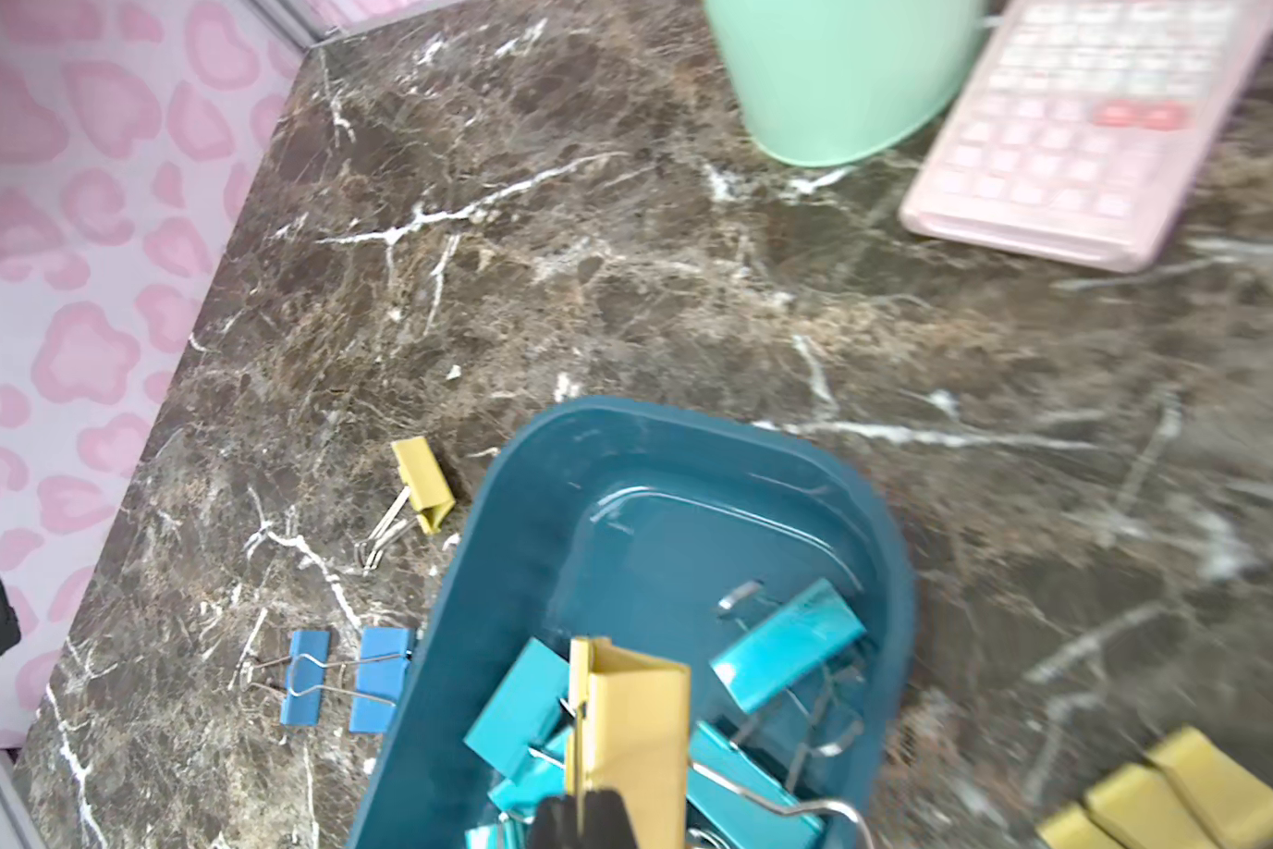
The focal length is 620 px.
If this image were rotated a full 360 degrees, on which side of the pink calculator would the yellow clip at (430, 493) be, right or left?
left

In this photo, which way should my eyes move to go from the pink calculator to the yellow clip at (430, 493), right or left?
left

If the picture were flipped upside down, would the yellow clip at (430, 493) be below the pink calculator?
no

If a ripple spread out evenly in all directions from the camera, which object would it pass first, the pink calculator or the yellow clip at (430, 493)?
the pink calculator

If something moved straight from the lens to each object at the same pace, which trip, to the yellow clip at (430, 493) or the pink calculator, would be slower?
the yellow clip

